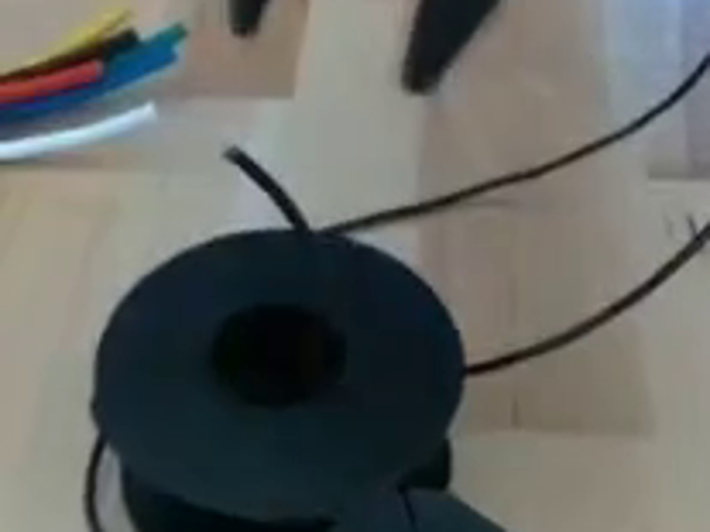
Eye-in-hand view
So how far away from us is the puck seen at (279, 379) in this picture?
approx. 20.8 cm

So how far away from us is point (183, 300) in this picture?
approx. 20.8 cm

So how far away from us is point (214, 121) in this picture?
approx. 30.5 cm

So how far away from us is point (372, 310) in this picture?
approx. 20.7 cm

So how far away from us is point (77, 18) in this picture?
approx. 34.1 cm

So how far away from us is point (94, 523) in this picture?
approx. 21.5 cm

